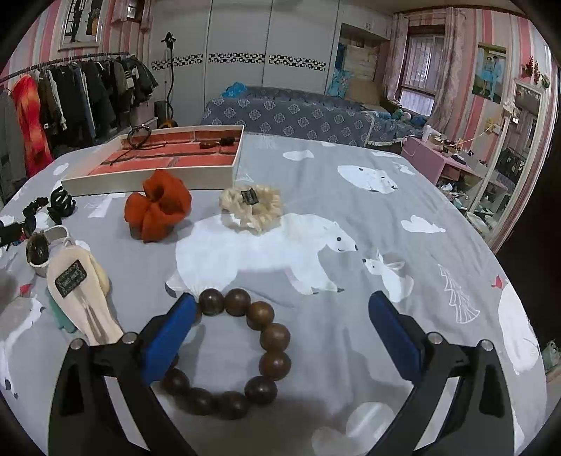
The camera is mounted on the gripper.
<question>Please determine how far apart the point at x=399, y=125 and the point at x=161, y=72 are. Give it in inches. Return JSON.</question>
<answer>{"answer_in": 136.9}</answer>
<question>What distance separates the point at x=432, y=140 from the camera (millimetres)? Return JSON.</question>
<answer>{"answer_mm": 1417}</answer>
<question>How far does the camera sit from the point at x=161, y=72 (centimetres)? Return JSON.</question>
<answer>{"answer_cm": 237.8}</answer>
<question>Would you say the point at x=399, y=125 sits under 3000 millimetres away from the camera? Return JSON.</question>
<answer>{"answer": true}</answer>
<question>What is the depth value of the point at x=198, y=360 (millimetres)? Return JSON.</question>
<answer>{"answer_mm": 118}</answer>
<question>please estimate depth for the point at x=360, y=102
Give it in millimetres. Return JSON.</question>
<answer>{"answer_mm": 2894}</answer>
